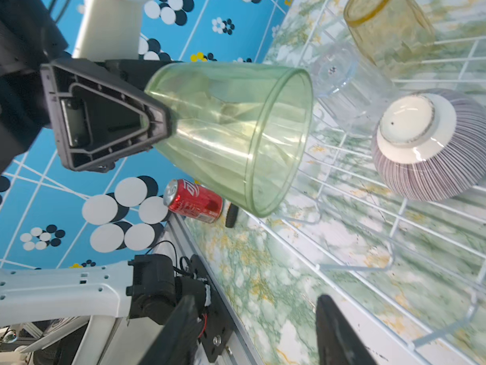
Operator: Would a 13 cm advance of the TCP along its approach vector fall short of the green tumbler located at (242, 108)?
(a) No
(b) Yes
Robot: a
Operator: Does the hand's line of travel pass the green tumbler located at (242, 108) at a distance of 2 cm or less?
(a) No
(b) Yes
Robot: a
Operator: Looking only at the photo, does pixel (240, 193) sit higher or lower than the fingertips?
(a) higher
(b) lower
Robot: a
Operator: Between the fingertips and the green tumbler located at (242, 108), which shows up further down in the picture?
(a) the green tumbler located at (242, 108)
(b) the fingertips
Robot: b
